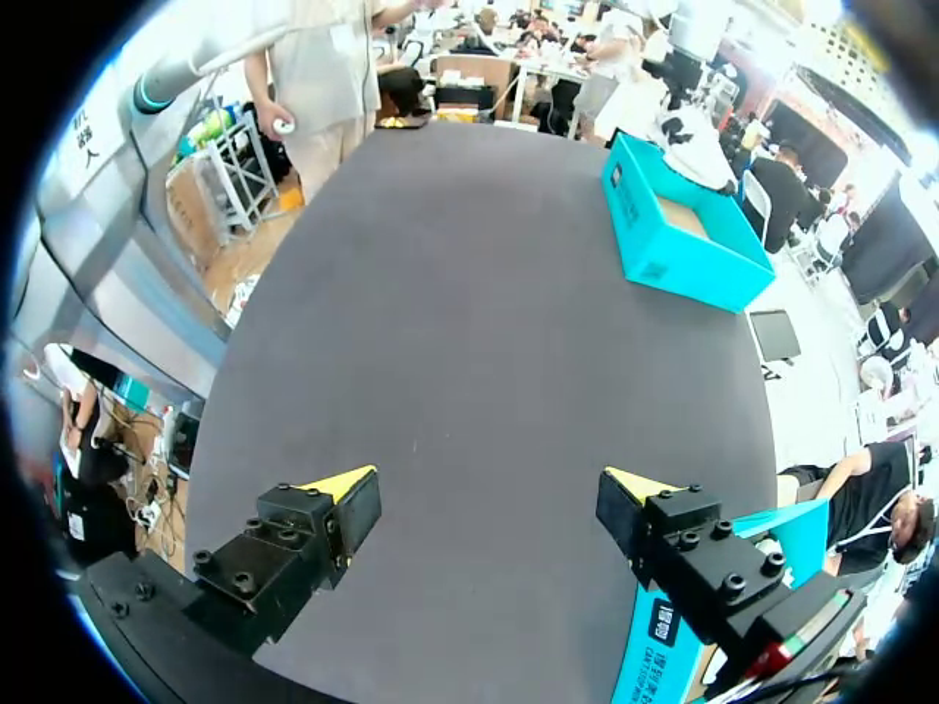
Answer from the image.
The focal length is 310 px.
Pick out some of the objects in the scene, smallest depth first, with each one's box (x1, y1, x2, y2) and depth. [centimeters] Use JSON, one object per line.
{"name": "turquoise open box", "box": [602, 133, 775, 312], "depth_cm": 40.0}
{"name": "brown cardboard box", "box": [656, 195, 710, 239], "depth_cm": 61.8}

